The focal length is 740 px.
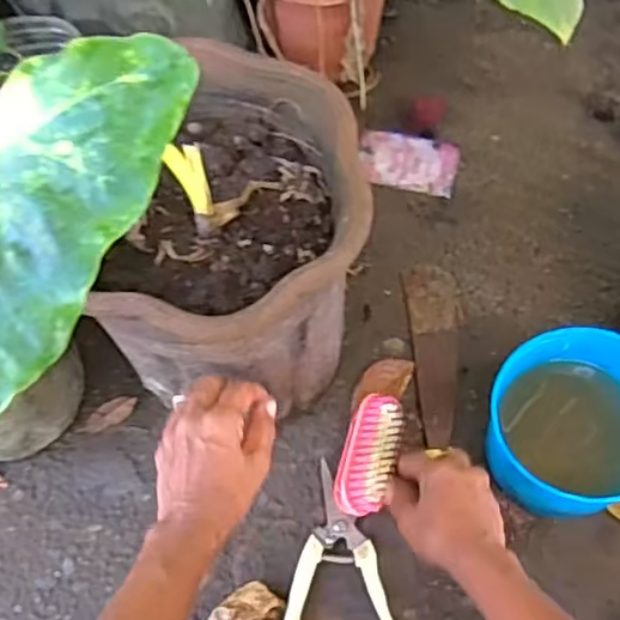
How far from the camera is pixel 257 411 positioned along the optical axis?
54.8cm

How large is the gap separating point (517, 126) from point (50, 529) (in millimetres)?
696

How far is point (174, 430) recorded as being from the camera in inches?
20.18

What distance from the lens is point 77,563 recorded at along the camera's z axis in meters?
0.686

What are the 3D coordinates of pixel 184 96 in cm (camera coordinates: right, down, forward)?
(-4.7, -7.9, 29.9)

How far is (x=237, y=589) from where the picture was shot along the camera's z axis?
654mm

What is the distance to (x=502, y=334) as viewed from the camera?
31.13 inches

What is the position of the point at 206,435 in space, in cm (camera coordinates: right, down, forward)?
(-7.0, 8.7, 49.6)

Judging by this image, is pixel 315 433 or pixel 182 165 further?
pixel 315 433

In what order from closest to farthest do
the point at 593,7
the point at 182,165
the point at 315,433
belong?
1. the point at 182,165
2. the point at 315,433
3. the point at 593,7

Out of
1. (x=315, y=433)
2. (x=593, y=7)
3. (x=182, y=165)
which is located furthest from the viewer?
(x=593, y=7)

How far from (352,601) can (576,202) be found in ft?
1.701

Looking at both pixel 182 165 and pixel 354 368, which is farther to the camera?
pixel 354 368

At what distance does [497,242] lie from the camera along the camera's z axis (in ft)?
2.763

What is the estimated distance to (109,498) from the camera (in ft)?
2.338

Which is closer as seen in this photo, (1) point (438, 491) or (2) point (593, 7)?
(1) point (438, 491)

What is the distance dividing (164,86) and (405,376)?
51.4 centimetres

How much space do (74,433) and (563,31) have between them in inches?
22.88

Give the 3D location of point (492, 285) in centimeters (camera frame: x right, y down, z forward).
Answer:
(20.1, -2.3, 81.4)

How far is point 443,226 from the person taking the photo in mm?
853

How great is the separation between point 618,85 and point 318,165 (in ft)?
1.680

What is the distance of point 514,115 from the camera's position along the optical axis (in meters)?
0.929

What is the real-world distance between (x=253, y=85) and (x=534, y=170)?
418 mm
